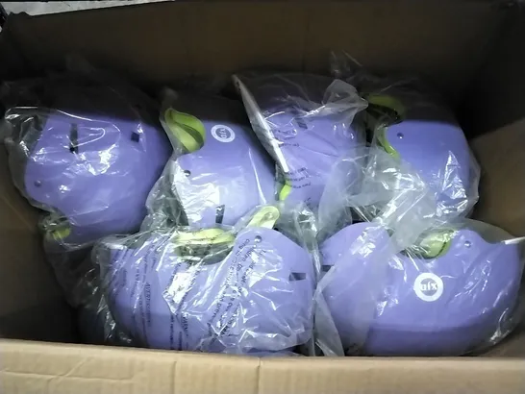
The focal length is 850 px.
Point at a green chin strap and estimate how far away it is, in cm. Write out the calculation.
Pixel: (219, 235)
Edges: (178, 250), (279, 214)
Apparent size = √((279 - 178)² + (250 - 214)²) = 107 px
Real size ≈ 13.0 cm
Depth = focal length × real size / apparent size = 850 × 13.0 / 107 = 103.3 cm
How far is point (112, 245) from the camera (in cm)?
105.2
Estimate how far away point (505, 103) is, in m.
1.176
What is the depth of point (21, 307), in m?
1.042
